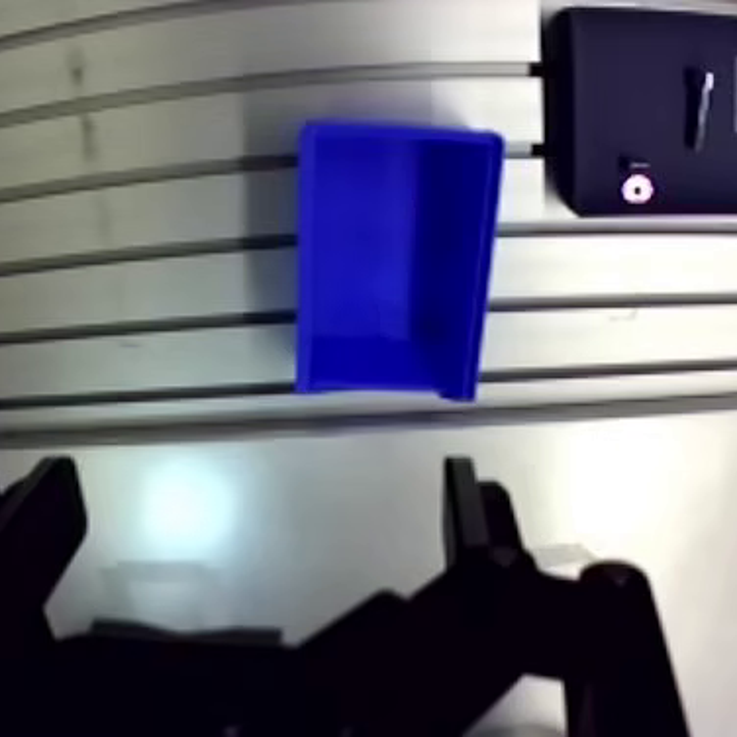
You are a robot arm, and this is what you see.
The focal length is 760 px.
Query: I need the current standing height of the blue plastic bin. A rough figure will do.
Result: 3 inches.
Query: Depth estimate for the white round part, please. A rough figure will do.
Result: 17 inches.
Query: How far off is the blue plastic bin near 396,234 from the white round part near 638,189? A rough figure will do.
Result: 6 inches.
